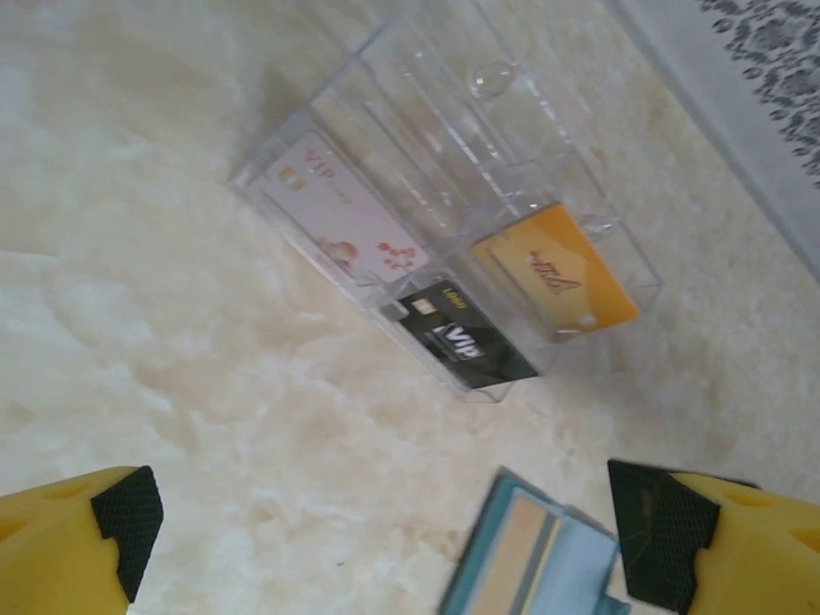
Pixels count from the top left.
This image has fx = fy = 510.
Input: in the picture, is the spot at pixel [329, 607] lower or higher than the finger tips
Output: Lower.
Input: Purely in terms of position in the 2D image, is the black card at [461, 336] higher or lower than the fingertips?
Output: Higher.
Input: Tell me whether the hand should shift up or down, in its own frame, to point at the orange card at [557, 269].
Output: down
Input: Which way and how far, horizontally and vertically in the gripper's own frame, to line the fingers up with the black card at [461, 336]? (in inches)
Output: right by 1.3, down by 2.7
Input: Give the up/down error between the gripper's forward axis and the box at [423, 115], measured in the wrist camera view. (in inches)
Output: up by 1.7
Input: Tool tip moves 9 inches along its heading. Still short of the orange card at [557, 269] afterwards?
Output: Nope.
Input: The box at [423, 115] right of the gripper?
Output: Yep.
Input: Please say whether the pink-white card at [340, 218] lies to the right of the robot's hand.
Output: Nope.
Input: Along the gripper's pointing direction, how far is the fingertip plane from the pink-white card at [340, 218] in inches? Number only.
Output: 7.0
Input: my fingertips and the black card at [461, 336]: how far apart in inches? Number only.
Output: 7.9
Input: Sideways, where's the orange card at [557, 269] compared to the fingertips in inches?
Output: right by 3.2
